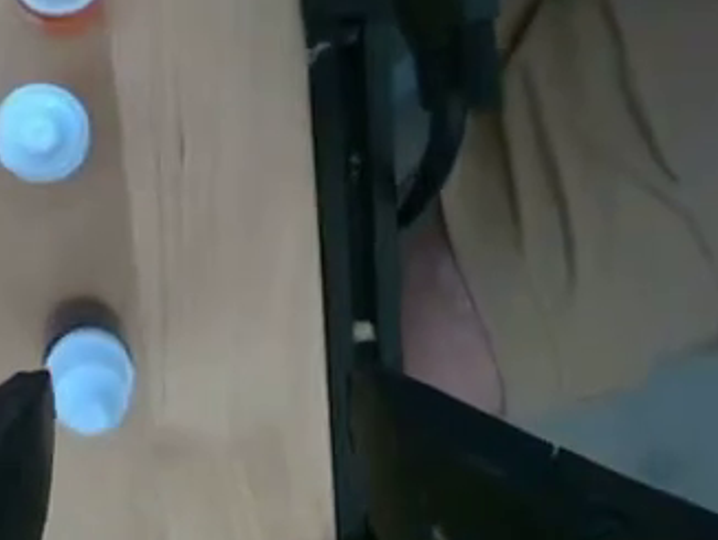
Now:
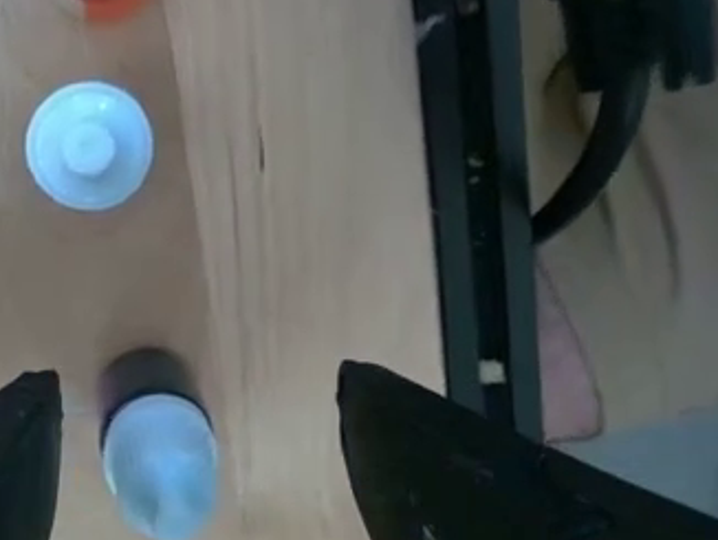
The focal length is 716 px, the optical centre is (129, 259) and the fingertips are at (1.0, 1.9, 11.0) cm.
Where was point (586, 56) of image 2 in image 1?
[424, 82]
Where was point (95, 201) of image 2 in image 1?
[44, 177]
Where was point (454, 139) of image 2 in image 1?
[337, 141]
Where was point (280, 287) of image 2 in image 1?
[194, 254]
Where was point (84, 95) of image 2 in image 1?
[37, 94]
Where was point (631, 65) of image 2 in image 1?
[450, 92]
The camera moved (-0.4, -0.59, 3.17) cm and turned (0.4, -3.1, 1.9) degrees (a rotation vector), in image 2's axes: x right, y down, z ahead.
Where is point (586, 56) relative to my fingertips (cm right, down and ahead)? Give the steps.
In image 1: (424, 82)
Lens distortion: small
With the camera's turn undone = (424, 82) rotated by (-0.4, 3.1, -1.9) degrees = (464, 73)
Parallax in x = 464 - 586 = -122 px
Pixels from centre = 464 - 129 = 335 px
Depth = (focal length * move right - pixels from centre * move ahead) / parallax = (716 * (-0.4) - 335 * 3.17) / (-122) = (-286.4 - 1061.95) / (-122) = -1348.35 / (-122) = 11.1 cm
Right of the camera = (x - centre x) * depth / focal length = (586 - 129) * 11.1 / 716 = 7.1 cm
Down from the camera = (y - centre y) * depth / focal length = (56 - 259) * 11.1 / 716 = -3.1 cm
From the fingertips = (right, down, depth) - fingertips = (7.1, -3.1, 11.1) - (1.0, 1.9, 11.0) = (6.1, -5.0, 0.1) cm
Would closing now pinch that exact spot? no
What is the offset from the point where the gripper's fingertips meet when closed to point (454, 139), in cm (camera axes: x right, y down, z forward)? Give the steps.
In image 1: (337, 141)
Lens distortion: small
With the camera's turn undone = (337, 141) rotated by (-0.4, 3.1, -1.9) degrees = (375, 137)
Parallax in x = 375 - 454 = -79 px
Pixels from centre = 375 - 129 = 246 px
Depth = (focal length * move right - pixels from centre * move ahead) / parallax = (716 * (-0.4) - 246 * 3.17) / (-79) = (-286.4 - 779.82) / (-79) = -1066.22 / (-79) = 13.5 cm
Right of the camera = (x - centre x) * depth / focal length = (454 - 129) * 13.5 / 716 = 6.1 cm
Down from the camera = (y - centre y) * depth / focal length = (139 - 259) * 13.5 / 716 = -2.3 cm
From the fingertips = (right, down, depth) - fingertips = (6.1, -2.3, 13.5) - (1.0, 1.9, 11.0) = (5.1, -4.2, 2.5) cm
Would closing now pinch that exact spot? no
